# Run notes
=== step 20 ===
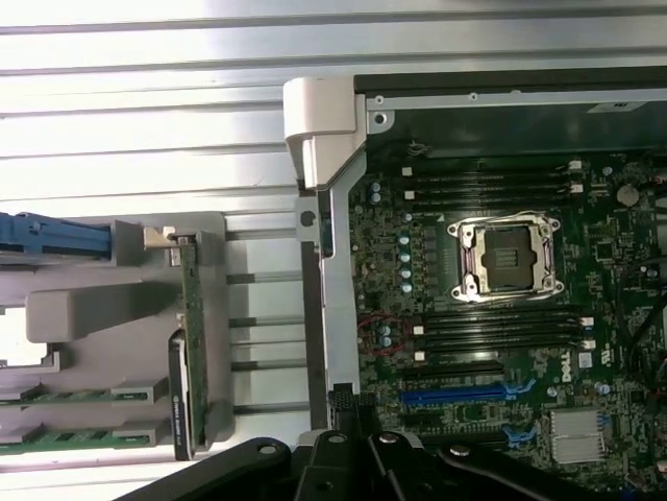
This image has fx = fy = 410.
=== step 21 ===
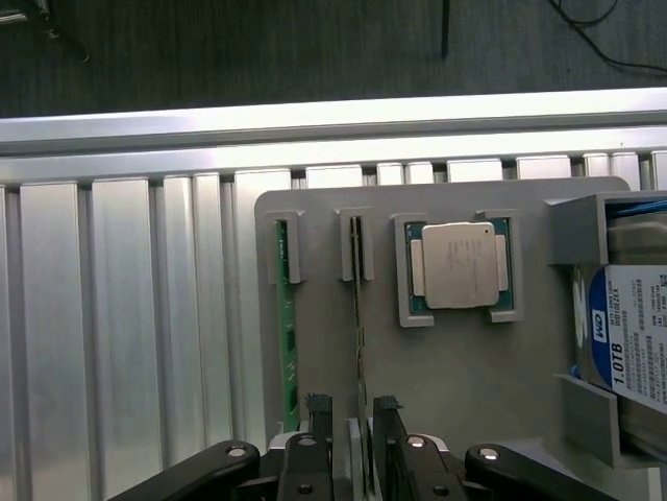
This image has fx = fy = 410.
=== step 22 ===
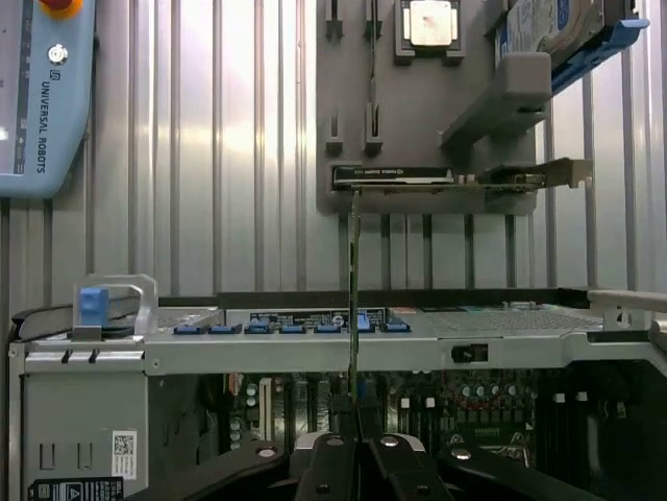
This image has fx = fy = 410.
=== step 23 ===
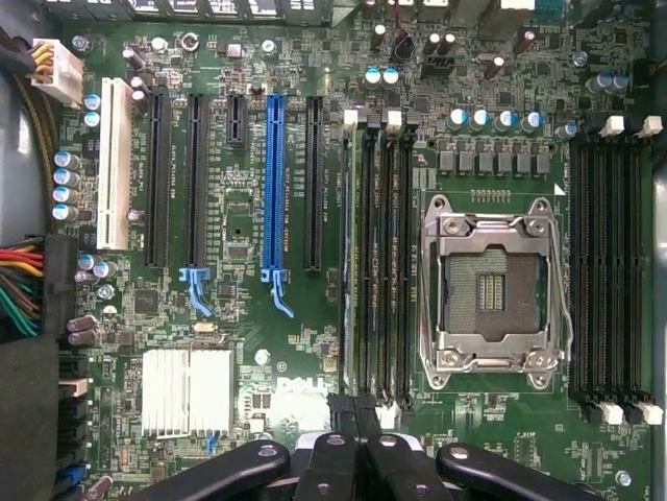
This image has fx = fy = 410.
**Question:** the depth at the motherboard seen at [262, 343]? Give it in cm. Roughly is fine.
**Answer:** 22 centimeters

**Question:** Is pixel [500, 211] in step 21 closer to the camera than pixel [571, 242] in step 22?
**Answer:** yes

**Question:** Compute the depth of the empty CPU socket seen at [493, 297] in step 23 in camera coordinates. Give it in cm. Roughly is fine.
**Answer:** 22 centimeters

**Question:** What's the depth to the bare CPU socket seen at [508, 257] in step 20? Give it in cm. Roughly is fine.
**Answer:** 36 centimeters

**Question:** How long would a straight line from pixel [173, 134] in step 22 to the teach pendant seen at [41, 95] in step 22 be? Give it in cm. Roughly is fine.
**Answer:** 11 centimeters

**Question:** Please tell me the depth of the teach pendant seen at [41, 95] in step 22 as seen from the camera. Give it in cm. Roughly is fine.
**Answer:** 35 centimeters

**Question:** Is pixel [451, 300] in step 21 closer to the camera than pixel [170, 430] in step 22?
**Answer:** yes

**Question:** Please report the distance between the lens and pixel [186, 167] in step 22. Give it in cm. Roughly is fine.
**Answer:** 39 centimeters

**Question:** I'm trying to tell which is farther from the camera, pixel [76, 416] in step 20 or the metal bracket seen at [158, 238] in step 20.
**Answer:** pixel [76, 416] in step 20

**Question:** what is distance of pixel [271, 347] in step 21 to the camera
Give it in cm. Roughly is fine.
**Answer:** 22 centimeters

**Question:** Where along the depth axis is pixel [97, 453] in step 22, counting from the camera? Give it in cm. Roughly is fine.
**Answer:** 22 centimeters

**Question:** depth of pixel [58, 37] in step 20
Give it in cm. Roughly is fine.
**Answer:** 38 centimeters

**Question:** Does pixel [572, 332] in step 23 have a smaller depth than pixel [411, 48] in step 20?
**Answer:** yes

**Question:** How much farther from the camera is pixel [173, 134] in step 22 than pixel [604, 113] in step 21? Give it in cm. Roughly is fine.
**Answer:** 15 centimeters

